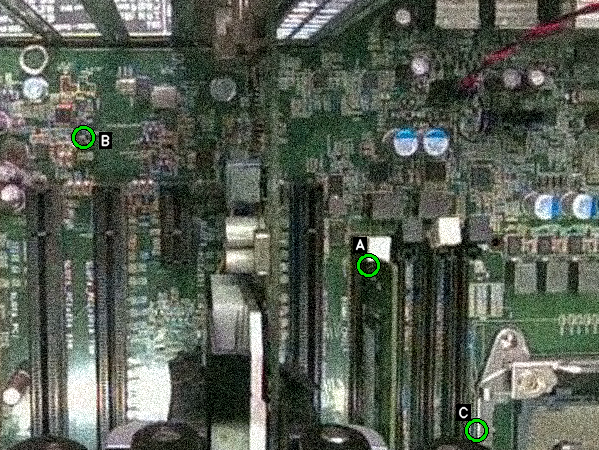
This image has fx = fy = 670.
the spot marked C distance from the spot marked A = 7.2 cm
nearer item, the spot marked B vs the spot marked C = the spot marked B
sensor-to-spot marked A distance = 20.4 cm
